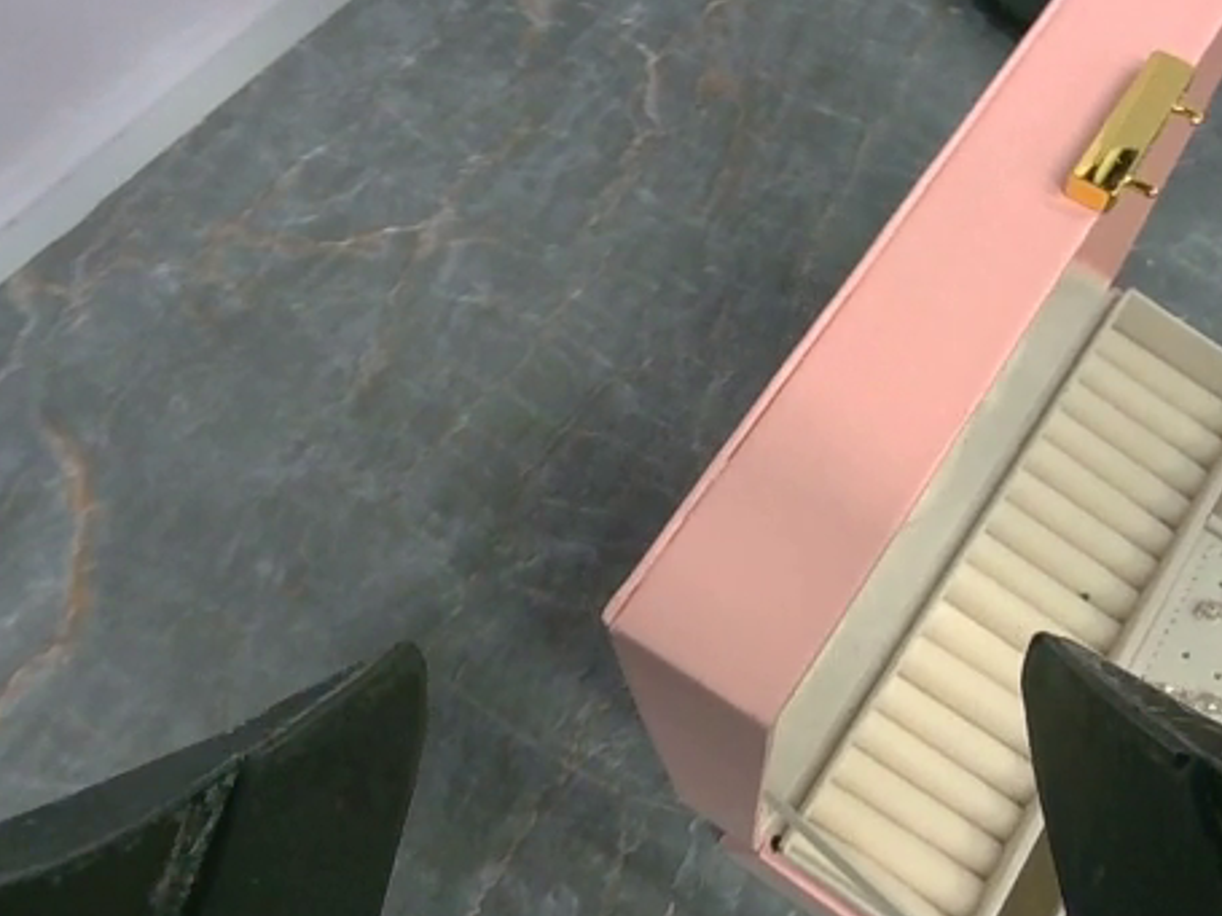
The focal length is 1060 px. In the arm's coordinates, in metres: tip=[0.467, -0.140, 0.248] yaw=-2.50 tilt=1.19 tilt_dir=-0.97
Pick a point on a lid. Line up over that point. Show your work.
Lid: at (745, 586)
Where the gripper would land: (721, 667)
Error right in the picture ≈ 0.003 m
Error up in the picture ≈ 0.009 m
Picture right, in the arm's axes = (cos(yaw), sin(yaw)) = (cos(-2.50), sin(-2.50)) = (-0.801, -0.598)
Picture up, in the arm's axes = (-sin(yaw), cos(yaw)) = (0.598, -0.801)
Move = error right × picture right + error up × picture up = 0.003 × (-0.801, -0.598) + 0.009 × (0.598, -0.801) = (0.003, -0.009) m
Goal = tip + move = (0.467, -0.140) + (0.003, -0.009) = (0.470, -0.149) m
Length of the move = √(0.003² + (-0.009)²) = 0.009 m
Lined up before the move (within 0.02 m)? 0.009 < 0.02, so yes
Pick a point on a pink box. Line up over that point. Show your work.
Pink box: at (922, 458)
Where the gripper would land: (721, 667)
Error right in the picture ≈ 0.027 m
Error up in the picture ≈ 0.028 m
Picture right, in the arm's axes = (cos(yaw), sin(yaw)) = (cos(-2.50), sin(-2.50)) = (-0.801, -0.598)
Picture up, in the arm's axes = (-sin(yaw), cos(yaw)) = (0.598, -0.801)
Move = error right × picture right + error up × picture up = 0.027 × (-0.801, -0.598) + 0.028 × (0.598, -0.801) = (-0.005, -0.039) m
Goal = tip + move = (0.467, -0.140) + (-0.005, -0.039) = (0.462, -0.179) m
Length of the move = √((-0.005)² + (-0.039)²) = 0.039 m
Lined up before the move (within 0.02 m)? 0.039 ≥ 0.02, so no
